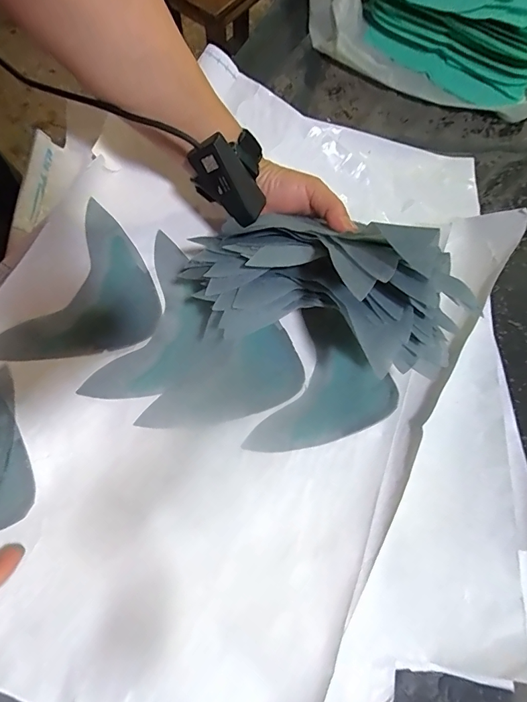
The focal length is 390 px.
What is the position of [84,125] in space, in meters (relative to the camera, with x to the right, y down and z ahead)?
(-0.182, -0.230, 0.400)

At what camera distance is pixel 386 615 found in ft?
1.010

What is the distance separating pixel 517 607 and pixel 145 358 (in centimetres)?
35.3

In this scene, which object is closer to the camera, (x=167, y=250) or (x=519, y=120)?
(x=167, y=250)

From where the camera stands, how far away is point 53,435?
33.7 centimetres

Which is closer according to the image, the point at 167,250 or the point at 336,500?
the point at 336,500

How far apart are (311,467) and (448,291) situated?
180mm

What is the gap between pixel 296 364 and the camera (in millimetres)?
374

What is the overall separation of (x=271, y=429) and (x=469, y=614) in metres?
0.200

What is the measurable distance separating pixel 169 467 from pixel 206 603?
0.108 m

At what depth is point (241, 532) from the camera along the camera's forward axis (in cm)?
32.2

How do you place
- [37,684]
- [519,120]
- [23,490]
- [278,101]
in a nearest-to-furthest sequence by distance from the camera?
[37,684] → [23,490] → [278,101] → [519,120]

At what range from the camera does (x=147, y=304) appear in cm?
38.1

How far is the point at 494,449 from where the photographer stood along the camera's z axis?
32.7cm

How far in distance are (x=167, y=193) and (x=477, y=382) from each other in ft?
1.152

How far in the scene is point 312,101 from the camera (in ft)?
1.524

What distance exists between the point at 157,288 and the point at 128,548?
0.232 m

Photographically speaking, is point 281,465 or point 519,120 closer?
point 281,465

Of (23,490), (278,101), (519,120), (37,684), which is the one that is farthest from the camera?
(519,120)

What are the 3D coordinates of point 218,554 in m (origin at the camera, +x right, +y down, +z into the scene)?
(-0.036, 0.164, 0.315)

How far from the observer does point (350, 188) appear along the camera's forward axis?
1.380 feet

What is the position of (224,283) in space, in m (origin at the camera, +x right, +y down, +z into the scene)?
(-0.031, -0.053, 0.310)

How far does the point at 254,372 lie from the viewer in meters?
0.364
